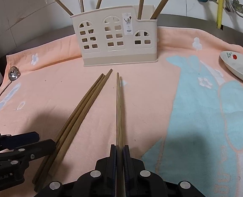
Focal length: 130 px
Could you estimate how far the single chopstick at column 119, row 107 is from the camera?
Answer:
17.8 cm.
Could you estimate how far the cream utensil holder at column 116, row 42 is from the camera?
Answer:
28.0 cm.
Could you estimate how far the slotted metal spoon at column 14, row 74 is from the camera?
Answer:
39.2 cm.
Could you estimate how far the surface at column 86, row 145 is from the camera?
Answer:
14.8 cm.
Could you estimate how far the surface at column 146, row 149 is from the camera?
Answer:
13.7 cm.
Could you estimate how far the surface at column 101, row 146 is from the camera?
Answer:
14.6 cm.
